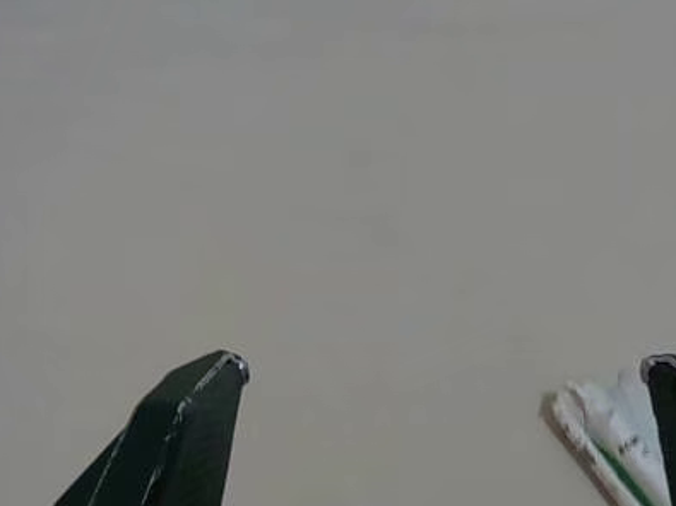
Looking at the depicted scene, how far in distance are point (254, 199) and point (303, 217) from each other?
0.108ft

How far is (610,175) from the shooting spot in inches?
18.16

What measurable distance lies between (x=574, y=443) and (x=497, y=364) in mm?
56

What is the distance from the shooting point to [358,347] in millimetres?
366

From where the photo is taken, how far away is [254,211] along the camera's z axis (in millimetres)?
422

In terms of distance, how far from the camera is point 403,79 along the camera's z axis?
0.51 m

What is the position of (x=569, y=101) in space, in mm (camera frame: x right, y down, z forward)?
(173, -114, 511)

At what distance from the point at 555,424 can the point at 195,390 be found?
11.50 inches

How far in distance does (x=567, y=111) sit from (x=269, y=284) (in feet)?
0.87

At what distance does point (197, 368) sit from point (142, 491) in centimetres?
2.7

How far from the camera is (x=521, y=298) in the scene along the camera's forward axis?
391 millimetres

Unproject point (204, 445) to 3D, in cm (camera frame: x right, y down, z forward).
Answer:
(-1.7, 2.5, 9.1)

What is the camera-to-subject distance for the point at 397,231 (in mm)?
418

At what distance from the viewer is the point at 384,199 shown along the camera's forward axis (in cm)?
43.4

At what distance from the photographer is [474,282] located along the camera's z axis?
1.302 feet

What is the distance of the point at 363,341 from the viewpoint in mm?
369

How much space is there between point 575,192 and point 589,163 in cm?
3.3

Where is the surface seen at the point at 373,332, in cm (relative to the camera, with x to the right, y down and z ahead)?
(2.0, 4.2, 37.3)
